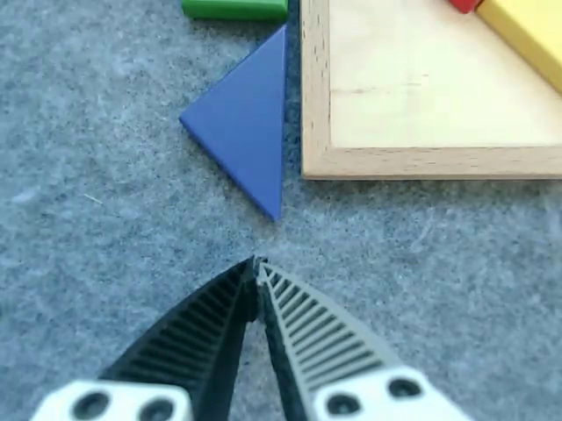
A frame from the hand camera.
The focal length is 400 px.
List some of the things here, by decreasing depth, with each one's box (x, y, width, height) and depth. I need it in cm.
1. wooden tray: [301, 0, 261, 179], 13.6 cm
2. yellow block: [477, 0, 85, 93], 13.0 cm
3. blue triangle block: [180, 25, 106, 195], 12.7 cm

